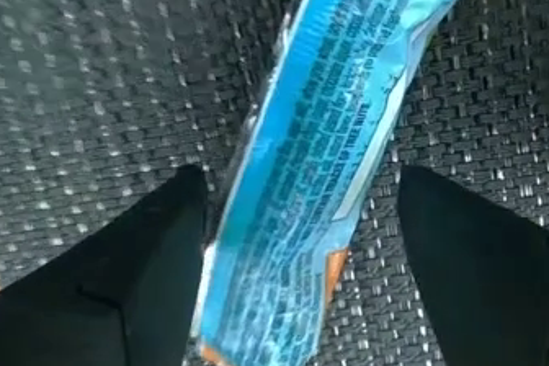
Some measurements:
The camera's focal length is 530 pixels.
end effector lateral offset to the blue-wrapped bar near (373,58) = 7 mm to the right.
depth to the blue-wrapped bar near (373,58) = 85 mm.
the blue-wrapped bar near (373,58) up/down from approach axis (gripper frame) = 33 mm up.
